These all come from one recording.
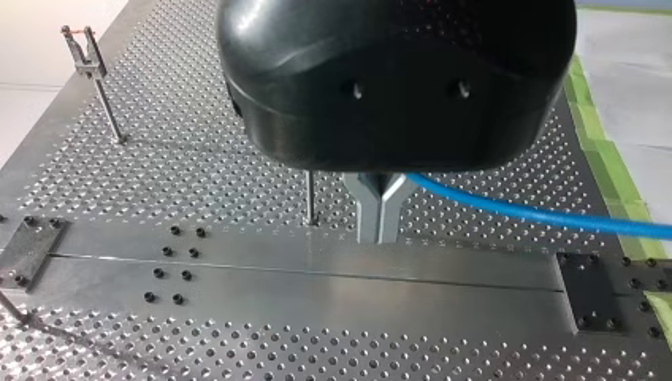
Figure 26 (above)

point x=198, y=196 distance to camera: 0.613 m.
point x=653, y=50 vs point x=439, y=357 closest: Point x=439, y=357.
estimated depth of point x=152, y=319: 0.498 m.
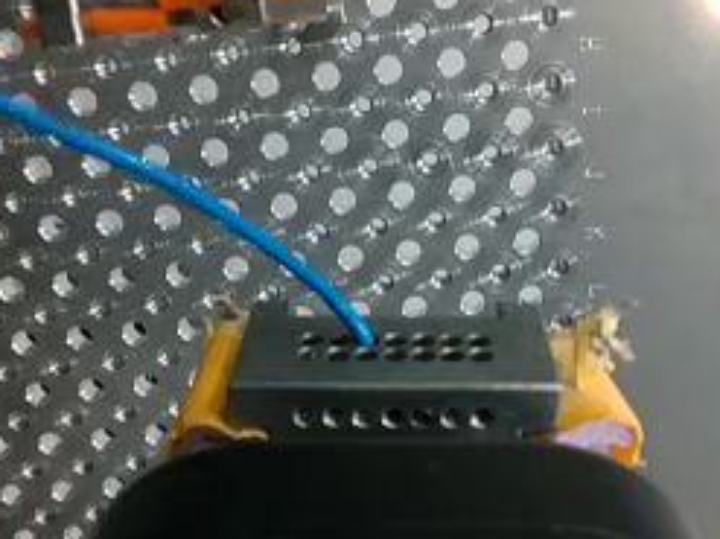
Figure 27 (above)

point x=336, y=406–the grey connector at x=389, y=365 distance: 0.009 m.
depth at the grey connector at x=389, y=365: 0.118 m.
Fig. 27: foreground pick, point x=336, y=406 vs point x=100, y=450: Point x=336, y=406.
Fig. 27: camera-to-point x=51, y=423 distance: 0.328 m.
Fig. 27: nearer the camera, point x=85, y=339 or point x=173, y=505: Point x=173, y=505.
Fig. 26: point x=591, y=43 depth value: 0.905 m.
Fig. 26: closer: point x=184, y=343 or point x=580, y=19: Point x=184, y=343.
